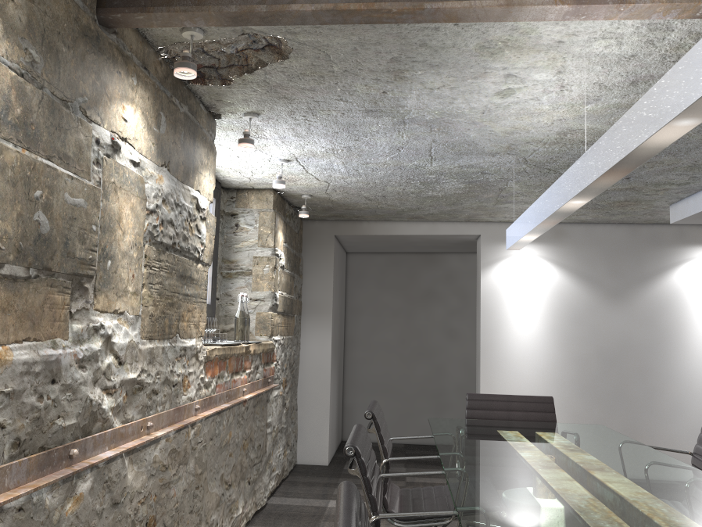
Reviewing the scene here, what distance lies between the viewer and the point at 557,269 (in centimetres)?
604

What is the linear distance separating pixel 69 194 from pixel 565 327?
16.3 ft

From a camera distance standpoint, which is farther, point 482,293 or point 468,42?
point 482,293

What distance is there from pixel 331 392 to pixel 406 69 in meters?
4.03

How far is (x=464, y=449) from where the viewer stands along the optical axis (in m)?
2.75

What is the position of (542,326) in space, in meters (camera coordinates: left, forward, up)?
(-1.65, 6.00, -0.54)

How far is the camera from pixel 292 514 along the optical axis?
4.40 meters

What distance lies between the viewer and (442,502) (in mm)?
2985

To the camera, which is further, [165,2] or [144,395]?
[144,395]

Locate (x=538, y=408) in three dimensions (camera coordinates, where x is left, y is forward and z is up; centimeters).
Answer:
(-102, 382, -79)

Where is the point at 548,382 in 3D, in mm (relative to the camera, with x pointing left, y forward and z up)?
(-1677, 5956, -1013)

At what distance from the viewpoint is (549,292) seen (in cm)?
603

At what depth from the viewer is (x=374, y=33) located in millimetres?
2302

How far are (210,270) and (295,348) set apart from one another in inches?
60.2

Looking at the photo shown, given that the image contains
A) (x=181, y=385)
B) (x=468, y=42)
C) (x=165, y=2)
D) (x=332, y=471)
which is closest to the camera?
(x=165, y=2)

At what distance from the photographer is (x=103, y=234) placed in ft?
6.74

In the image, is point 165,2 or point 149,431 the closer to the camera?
point 165,2

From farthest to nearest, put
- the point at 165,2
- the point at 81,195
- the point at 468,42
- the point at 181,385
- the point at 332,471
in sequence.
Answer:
the point at 332,471 > the point at 181,385 > the point at 468,42 > the point at 165,2 > the point at 81,195

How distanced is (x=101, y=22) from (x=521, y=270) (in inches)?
183

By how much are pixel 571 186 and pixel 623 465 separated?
1.03 meters

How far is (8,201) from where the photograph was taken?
1.54m

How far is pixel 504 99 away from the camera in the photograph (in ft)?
9.62

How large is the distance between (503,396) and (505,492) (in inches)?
73.7
